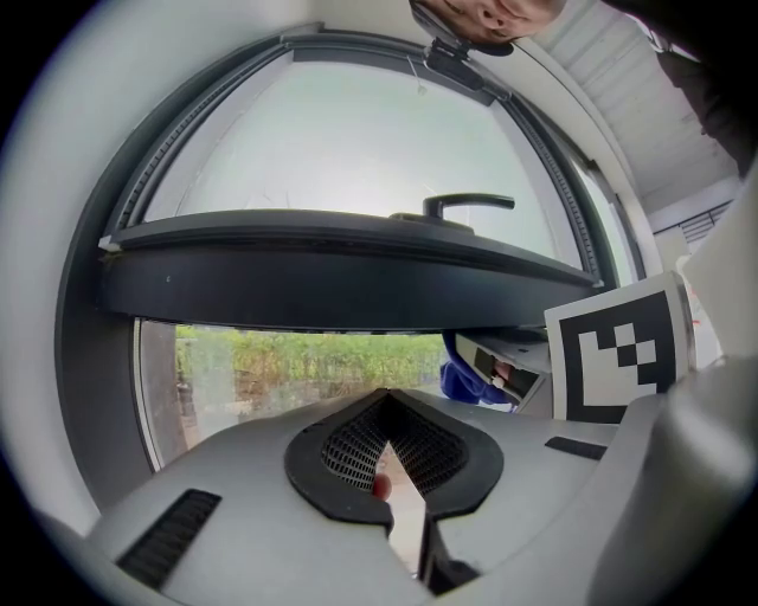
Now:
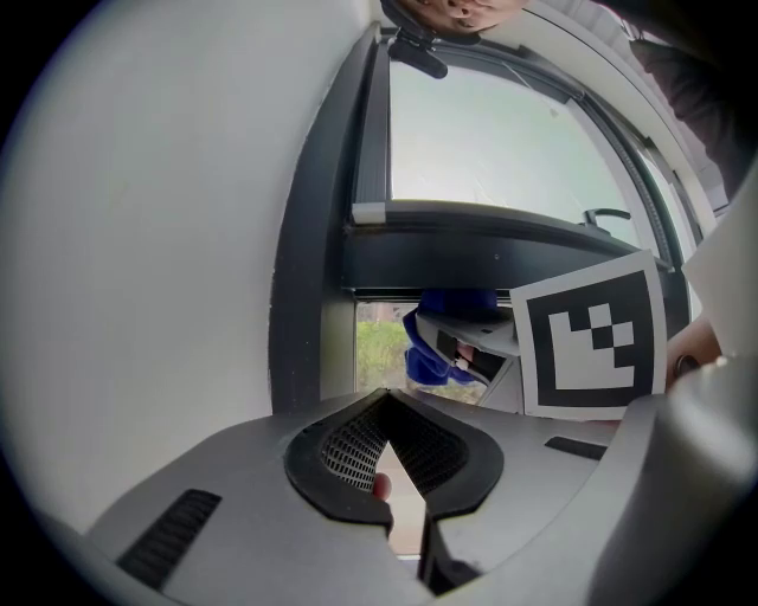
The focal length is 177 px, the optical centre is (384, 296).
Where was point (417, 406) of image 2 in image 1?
on the gripper
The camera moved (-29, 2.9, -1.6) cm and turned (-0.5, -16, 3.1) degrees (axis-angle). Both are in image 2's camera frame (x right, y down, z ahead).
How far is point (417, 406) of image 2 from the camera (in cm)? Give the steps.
In image 1: it moves with the camera, so can't triangulate
Estimated depth ~ 8.0 cm
